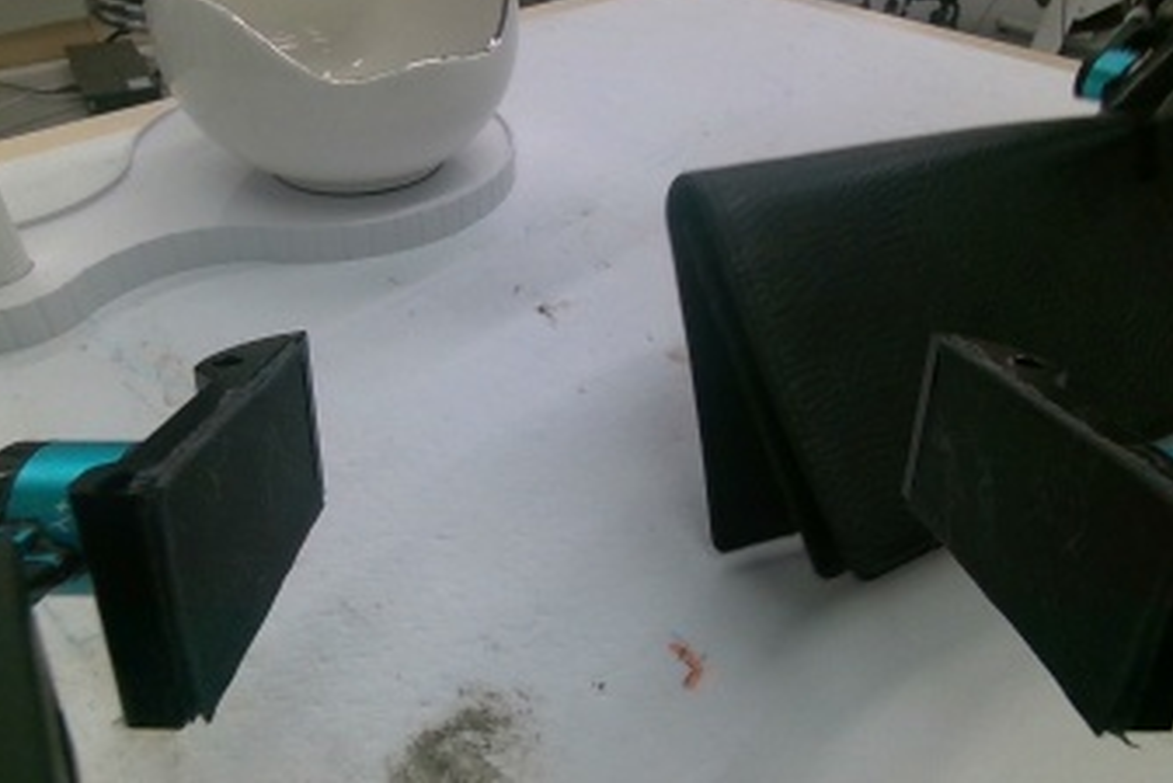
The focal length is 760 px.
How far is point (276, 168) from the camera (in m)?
0.28
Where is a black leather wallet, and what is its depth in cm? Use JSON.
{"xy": [1014, 234], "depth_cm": 20.4}
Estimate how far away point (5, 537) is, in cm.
6.5
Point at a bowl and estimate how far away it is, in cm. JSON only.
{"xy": [339, 46], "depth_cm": 34.6}
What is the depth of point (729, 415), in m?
0.18
